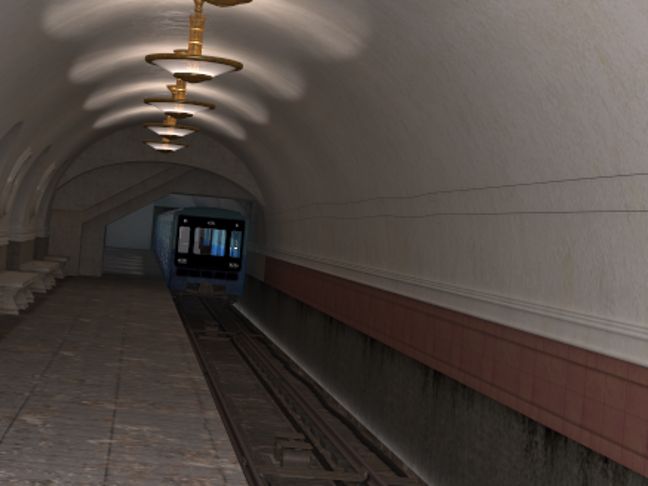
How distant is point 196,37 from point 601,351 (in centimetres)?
572

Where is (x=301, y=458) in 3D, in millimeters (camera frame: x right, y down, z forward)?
(-266, 2466, 15237)

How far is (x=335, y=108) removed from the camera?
17.0 meters

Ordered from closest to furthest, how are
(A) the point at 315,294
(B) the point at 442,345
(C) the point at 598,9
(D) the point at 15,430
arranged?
1. (C) the point at 598,9
2. (D) the point at 15,430
3. (B) the point at 442,345
4. (A) the point at 315,294

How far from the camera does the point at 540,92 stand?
9.70m

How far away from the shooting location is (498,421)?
12.2m

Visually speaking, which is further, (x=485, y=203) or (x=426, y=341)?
(x=426, y=341)

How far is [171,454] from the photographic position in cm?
923

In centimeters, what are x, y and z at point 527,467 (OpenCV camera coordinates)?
(166, 186, 1131)

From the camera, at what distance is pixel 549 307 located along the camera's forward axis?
10.6m

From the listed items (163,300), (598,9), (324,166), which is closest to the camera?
(598,9)

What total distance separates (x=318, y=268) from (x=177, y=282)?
13838 millimetres

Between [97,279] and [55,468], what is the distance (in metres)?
25.0

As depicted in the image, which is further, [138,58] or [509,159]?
[138,58]

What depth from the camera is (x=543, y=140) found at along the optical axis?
10152 mm

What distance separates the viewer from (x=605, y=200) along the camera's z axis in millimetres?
9264

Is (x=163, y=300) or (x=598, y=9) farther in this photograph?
(x=163, y=300)

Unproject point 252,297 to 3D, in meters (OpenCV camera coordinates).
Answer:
(-2.02, 1.53, 37.38)

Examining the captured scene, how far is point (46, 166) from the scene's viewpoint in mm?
26237

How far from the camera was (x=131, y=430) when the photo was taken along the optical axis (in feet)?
33.0

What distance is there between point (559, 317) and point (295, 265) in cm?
1705

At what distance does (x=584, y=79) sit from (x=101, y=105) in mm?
16314

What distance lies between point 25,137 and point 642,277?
42.6 ft
